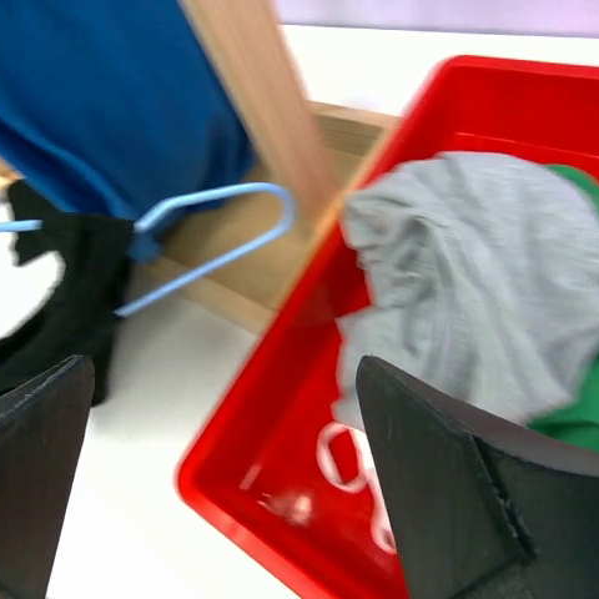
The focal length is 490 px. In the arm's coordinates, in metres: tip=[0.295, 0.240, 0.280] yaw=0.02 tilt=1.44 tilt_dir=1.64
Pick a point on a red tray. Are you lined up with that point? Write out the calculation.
Red tray: at (245, 474)
Spot straight below the gripper: (358, 507)
Offset right in the image ~ -0.083 m
Offset up in the image ~ 0.029 m
Image right, in the arm's axes = (cos(yaw), sin(yaw)) = (cos(0.02), sin(0.02)) = (1.000, 0.020)
Image up, in the arm's axes = (-sin(yaw), cos(yaw)) = (-0.020, 1.000)
Move = offset right * image right + offset up * image up = -0.083 * (1.000, 0.020) + 0.029 * (-0.020, 1.000) = (-0.084, 0.027) m
Goal = tip + move = (0.295, 0.240) + (-0.084, 0.027) = (0.211, 0.267) m
Distance to move = sqrt((-0.084)**2 + 0.027**2) = 0.088 m
Lined up (within 0.02 m)? 0.088 >= 0.02, so no
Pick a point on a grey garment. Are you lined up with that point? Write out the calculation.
Grey garment: at (487, 255)
Spot straight below the gripper: (358, 507)
Offset right in the image ~ 0.105 m
Offset up in the image ~ 0.099 m
Image right, in the arm's axes = (cos(yaw), sin(yaw)) = (cos(0.02), sin(0.02)) = (1.000, 0.020)
Image up, in the arm's axes = (-sin(yaw), cos(yaw)) = (-0.020, 1.000)
Move = offset right * image right + offset up * image up = 0.105 * (1.000, 0.020) + 0.099 * (-0.020, 1.000) = (0.103, 0.101) m
Goal = tip + move = (0.295, 0.240) + (0.103, 0.101) = (0.398, 0.341) m
Distance to move = sqrt(0.103**2 + 0.101**2) = 0.144 m
Lined up (within 0.02 m)? 0.144 >= 0.02, so no
